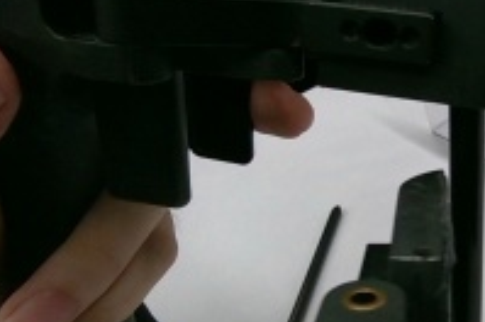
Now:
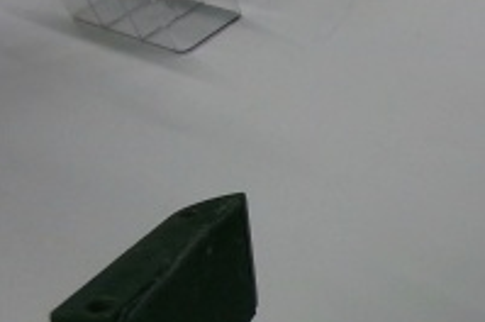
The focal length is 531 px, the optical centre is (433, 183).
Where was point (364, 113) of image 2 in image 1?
out of view
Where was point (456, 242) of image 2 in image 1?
out of view
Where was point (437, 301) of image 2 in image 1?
out of view
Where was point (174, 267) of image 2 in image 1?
on the gripper
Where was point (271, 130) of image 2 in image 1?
out of view
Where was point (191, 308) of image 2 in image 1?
on the gripper
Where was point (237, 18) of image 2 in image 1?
out of view
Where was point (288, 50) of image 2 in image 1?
out of view
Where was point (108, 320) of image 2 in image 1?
on the gripper
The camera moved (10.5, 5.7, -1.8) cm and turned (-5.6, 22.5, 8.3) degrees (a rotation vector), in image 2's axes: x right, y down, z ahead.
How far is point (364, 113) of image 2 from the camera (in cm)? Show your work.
In image 1: out of view, so can't triangulate
Depth by eye ≈ 29.7 cm
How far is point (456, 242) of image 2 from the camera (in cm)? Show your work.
In image 1: out of view, so can't triangulate
Depth by eye ≈ 23.2 cm
